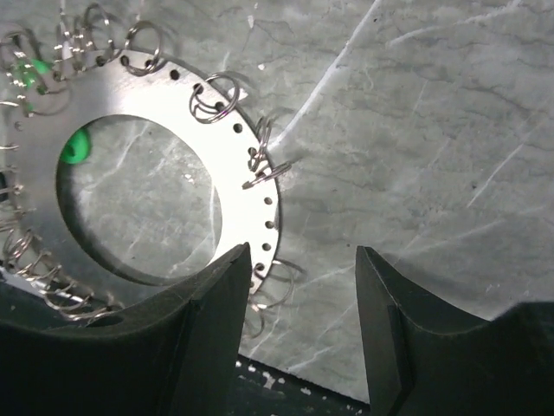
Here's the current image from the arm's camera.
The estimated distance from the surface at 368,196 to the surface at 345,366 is 93 mm.
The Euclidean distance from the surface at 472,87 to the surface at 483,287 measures 85 mm.
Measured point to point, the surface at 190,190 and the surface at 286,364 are 104 mm apart.
